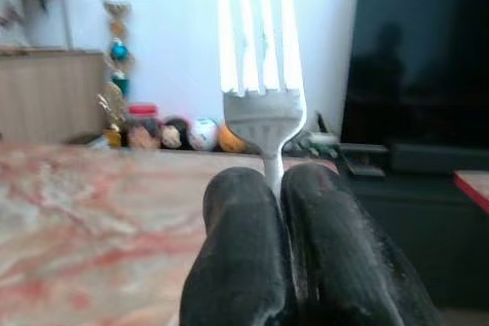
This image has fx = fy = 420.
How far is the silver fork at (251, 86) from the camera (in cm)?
11.9
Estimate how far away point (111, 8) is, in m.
1.343
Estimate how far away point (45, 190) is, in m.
0.625
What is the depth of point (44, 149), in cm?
84.0
